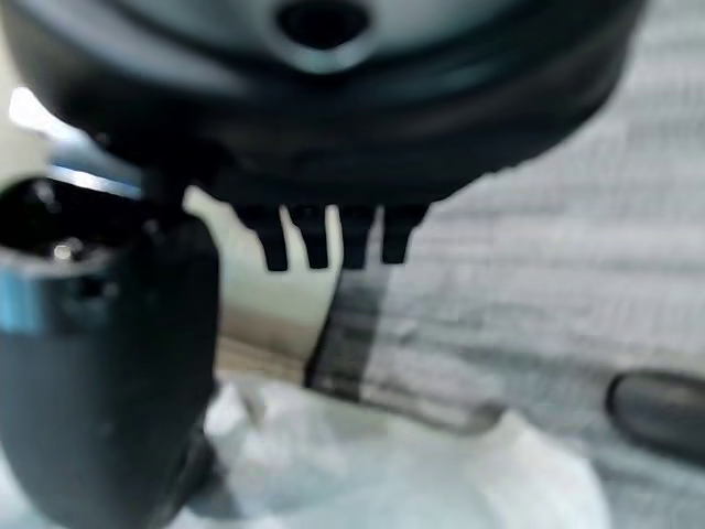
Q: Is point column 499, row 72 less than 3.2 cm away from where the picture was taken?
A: Nope.
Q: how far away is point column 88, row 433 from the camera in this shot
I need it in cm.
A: About 8.5 cm.
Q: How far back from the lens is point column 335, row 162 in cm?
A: About 6.4 cm.
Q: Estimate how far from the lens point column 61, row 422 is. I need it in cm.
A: About 8.2 cm.
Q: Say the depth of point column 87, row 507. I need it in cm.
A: About 10.1 cm.
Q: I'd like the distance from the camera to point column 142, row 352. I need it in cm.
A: About 8.3 cm.
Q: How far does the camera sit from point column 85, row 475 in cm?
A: About 9.4 cm.
